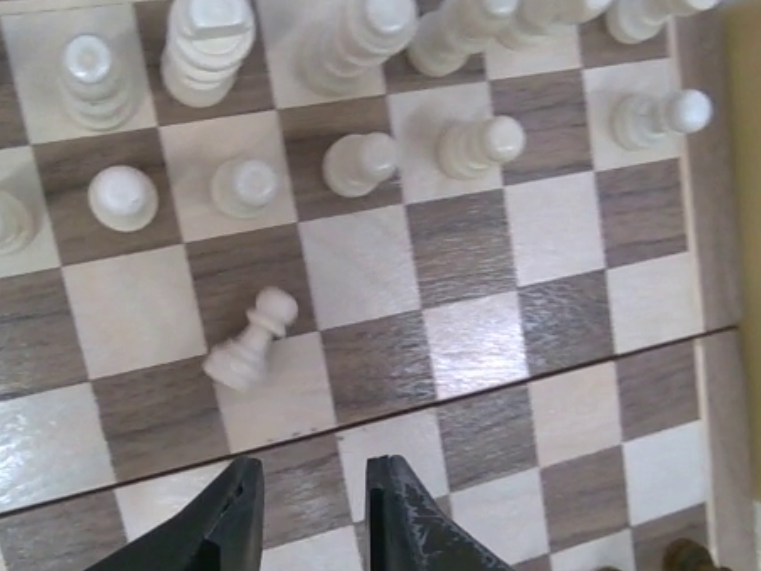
**left or right of the gripper, the chessboard @ (17, 418)?**
left

**Please tell me the depth of the chessboard @ (17, 418) as seen from the camera. Report lengths in inches. Just the number.**
7.1

